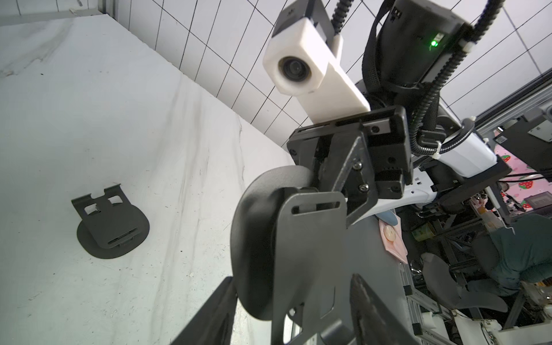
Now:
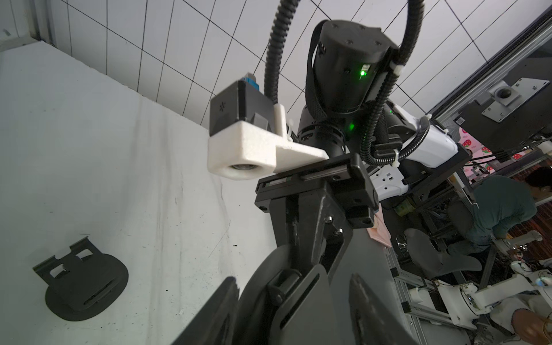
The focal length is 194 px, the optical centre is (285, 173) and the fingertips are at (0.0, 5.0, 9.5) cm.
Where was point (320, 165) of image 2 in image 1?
[361, 116]
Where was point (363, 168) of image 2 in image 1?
[405, 128]
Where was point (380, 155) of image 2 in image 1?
[424, 143]
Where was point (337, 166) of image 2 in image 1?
[379, 118]
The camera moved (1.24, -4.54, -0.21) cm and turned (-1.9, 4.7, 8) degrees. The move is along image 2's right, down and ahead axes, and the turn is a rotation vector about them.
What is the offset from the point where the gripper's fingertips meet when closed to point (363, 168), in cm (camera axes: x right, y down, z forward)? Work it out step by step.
In image 1: (405, 128)
Lens distortion: small
With the camera's turn undone = (405, 128) rotated by (1.9, -4.7, -8) degrees = (378, 109)
Shift in y = 109 - 168 = -59 px
Pixels from centre = 109 - 173 = -64 px
Depth = (focal length * move down - pixels from centre * move ahead) / shift = (194 * (-4.54) - (-64) * (-0.21)) / (-59) = (-880.76 - 13.44) / (-59) = -894.2 / (-59) = 15.2 cm
Right of the camera = (x - centre x) * depth / focal length = (363 - 285) * 15.2 / 194 = 6.1 cm
Down from the camera = (y - centre y) * depth / focal length = (168 - 173) * 15.2 / 194 = -0.4 cm
From the fingertips = (right, down, depth) - fingertips = (6.1, -0.4, 15.2) - (0.0, 5.0, 9.5) = (6.1, -5.4, 5.7) cm
Between the fingers? no
